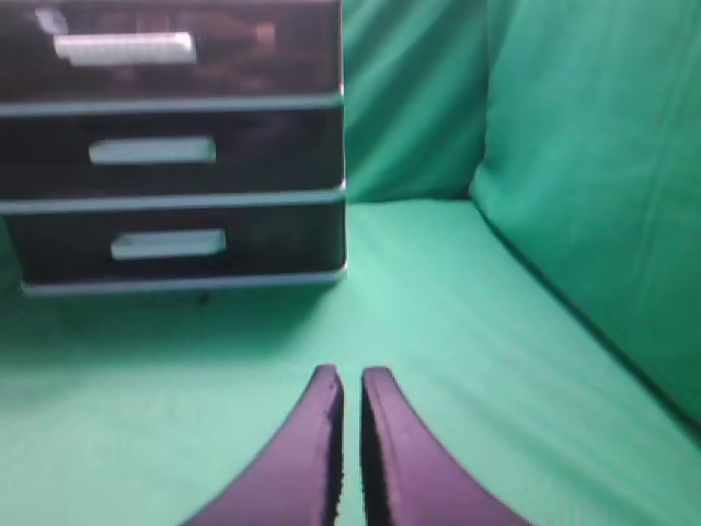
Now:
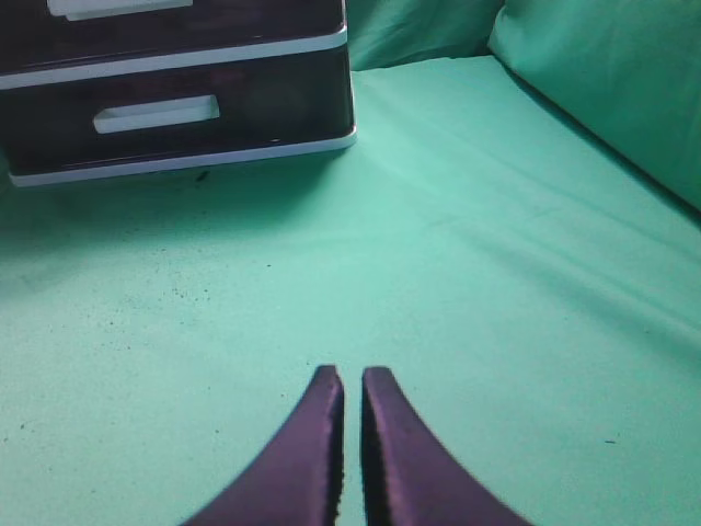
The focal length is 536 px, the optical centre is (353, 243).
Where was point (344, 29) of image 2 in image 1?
[343, 183]
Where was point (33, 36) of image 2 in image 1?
[69, 170]
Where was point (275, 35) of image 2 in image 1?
[283, 185]
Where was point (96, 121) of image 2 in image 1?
[114, 246]
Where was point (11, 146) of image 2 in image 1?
[28, 259]
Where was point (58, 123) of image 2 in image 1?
[77, 243]
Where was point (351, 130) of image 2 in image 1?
[342, 267]
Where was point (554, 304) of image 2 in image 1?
[517, 457]
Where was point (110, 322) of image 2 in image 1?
[107, 446]
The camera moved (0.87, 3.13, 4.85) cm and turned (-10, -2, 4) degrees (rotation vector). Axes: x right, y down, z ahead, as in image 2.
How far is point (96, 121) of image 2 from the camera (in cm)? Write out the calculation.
In image 1: (114, 246)
Lens distortion: small
Without the rotation = (114, 246) rotated by (10, 2, -4) degrees = (131, 168)
Disparity in y = 168 − 121 = 47 px
Pixels from centre = 168 − 243 = -75 px
Depth = (focal length × move down − pixels from centre × move ahead) ÷ disparity = (536 × 3.13 − (-75) × 4.85) ÷ 47 = (1677.68 − (-363.75)) ÷ 47 = 2041.43 ÷ 47 = 43.4 cm
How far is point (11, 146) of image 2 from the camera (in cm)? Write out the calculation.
In image 1: (28, 259)
Lens distortion: small
Without the rotation = (28, 259) rotated by (10, 2, -4) degrees = (50, 187)
Disparity in y = 187 − 146 = 41 px
Pixels from centre = 187 − 243 = -56 px
Depth = (focal length × move down − pixels from centre × move ahead) ÷ disparity = (536 × 3.13 − (-56) × 4.85) ÷ 41 = (1677.68 − (-271.6)) ÷ 41 = 1949.28 ÷ 41 = 47.5 cm
